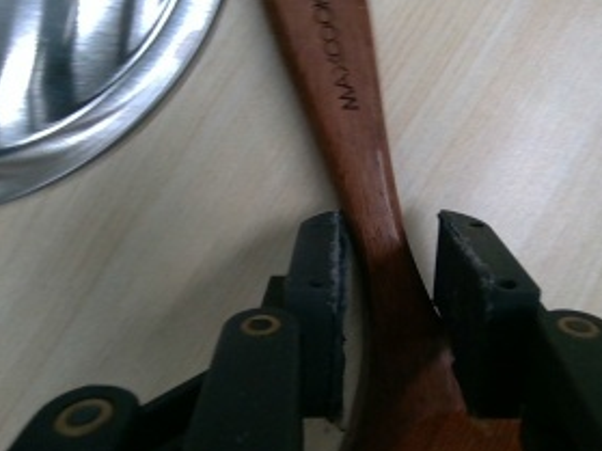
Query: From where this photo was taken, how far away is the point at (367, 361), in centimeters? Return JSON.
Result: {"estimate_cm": 9.7}
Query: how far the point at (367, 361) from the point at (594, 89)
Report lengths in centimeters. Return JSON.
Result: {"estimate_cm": 8.9}
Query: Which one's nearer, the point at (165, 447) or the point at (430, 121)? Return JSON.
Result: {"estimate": "point at (165, 447)"}
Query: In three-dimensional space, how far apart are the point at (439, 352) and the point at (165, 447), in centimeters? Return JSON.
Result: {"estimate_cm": 5.4}
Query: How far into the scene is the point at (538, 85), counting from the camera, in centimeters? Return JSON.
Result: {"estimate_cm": 11.1}
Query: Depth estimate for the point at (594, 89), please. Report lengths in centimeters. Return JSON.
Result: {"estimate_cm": 11.2}
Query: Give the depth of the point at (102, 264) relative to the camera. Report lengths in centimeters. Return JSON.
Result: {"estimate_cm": 11.1}
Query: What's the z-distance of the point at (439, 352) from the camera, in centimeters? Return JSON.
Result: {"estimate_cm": 9.3}
